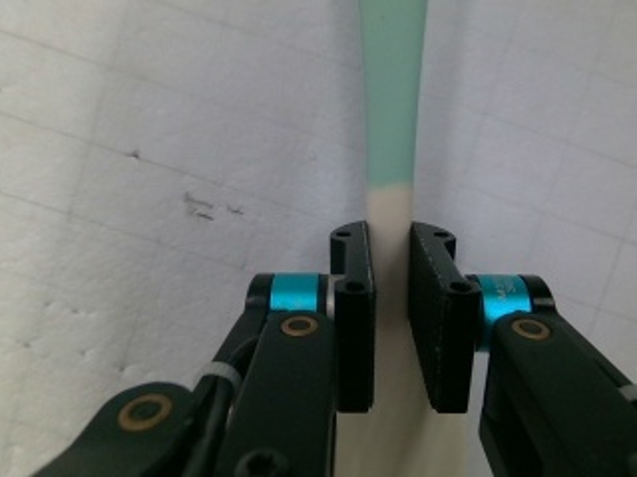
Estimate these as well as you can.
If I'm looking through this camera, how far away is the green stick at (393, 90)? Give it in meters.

0.096

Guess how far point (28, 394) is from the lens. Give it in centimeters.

12.1

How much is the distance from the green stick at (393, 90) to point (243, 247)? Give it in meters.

0.055

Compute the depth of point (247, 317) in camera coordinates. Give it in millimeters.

78

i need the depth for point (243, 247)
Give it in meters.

0.116

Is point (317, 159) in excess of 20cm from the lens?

nope

